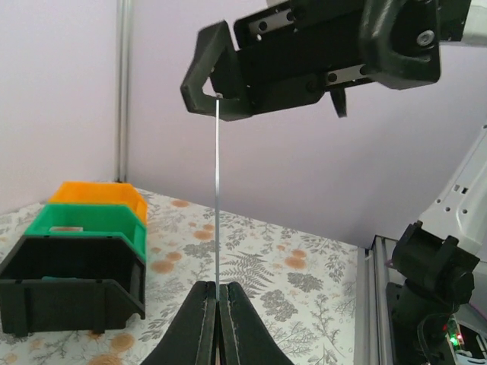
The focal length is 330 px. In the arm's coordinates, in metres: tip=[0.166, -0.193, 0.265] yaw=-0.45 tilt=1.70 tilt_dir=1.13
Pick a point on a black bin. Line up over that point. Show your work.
Black bin: pixel (68, 280)
Spot straight below the gripper: below the picture
Gap right in the picture ≈ -0.159 m
Gap up in the picture ≈ 0.250 m
Picture right, in the arm's axes = (cos(yaw), sin(yaw)) = (cos(-0.45), sin(-0.45)) = (0.900, -0.435)
Picture up, in the arm's axes = (-sin(yaw), cos(yaw)) = (0.435, 0.900)
Move = gap right × picture right + gap up × picture up = -0.159 × (0.900, -0.435) + 0.250 × (0.435, 0.900) = (-0.034, 0.294) m
New position = tip + move = (0.166, -0.193) + (-0.034, 0.294) = (0.132, 0.101) m
Distance to move = √((-0.034)² + 0.294²) = 0.296 m
Lined up before the move (within 0.02 m)? 0.296 ≥ 0.02, so no
